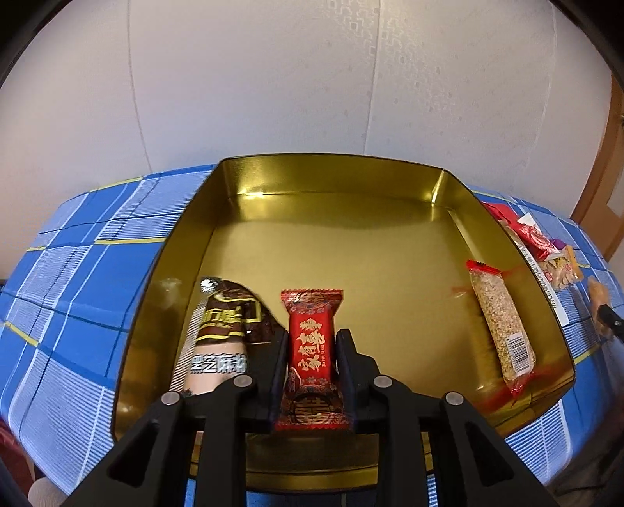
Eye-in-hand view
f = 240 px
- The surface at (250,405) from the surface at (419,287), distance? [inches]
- That's roughly 6.6 inches.
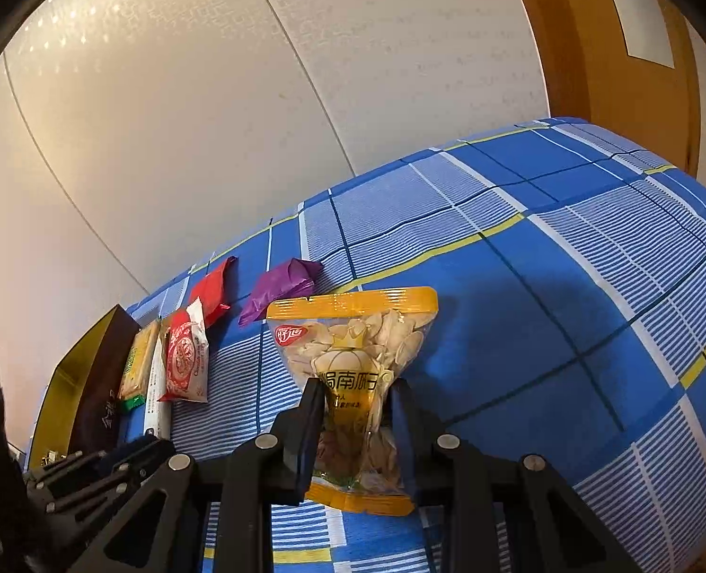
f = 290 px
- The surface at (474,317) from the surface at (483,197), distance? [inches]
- That's roughly 4.8 inches.
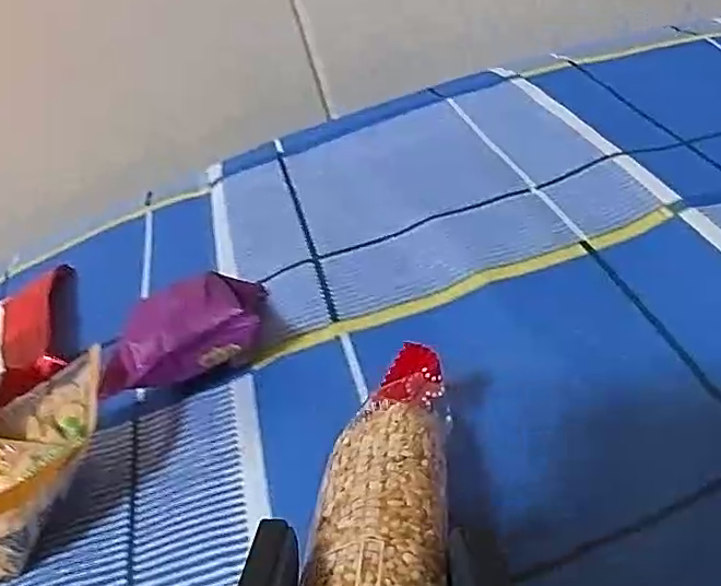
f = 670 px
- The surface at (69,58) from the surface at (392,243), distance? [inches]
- That's roughly 9.8 inches.
